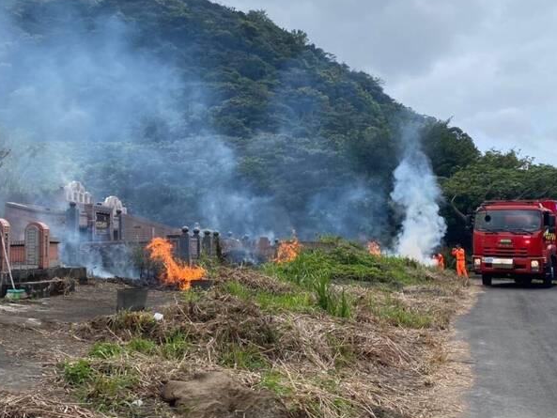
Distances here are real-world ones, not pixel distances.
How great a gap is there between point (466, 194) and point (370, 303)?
25.1 metres

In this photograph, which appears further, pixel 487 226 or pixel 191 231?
pixel 191 231

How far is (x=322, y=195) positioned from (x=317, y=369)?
3411cm

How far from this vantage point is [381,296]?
13701 millimetres

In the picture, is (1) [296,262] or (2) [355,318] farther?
(1) [296,262]

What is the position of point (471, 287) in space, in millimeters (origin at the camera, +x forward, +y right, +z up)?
(21086, 6486, -2645)

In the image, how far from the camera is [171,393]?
539 cm

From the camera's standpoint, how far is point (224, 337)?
7.28 metres

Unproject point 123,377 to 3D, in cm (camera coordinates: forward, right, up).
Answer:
(559, -135, -146)

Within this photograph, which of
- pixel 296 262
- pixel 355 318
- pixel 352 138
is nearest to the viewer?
pixel 355 318

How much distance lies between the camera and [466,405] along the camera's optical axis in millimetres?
6318

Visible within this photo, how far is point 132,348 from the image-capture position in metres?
6.92

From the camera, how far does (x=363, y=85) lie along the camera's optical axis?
6691cm

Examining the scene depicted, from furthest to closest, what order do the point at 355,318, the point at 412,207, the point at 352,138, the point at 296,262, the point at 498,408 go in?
the point at 352,138 > the point at 412,207 > the point at 296,262 > the point at 355,318 > the point at 498,408

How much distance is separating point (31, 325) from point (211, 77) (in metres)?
50.9

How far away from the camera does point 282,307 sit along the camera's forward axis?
9.41 m

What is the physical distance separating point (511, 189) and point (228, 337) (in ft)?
99.8

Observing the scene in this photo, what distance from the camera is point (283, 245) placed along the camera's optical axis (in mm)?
22488

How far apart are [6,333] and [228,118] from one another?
48.5 m

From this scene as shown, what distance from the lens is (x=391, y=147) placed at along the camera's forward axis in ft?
135

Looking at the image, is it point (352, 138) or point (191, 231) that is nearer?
point (191, 231)

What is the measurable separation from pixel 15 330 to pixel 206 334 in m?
2.82

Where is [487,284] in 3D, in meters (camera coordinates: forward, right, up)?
(21.90, 7.30, -2.62)
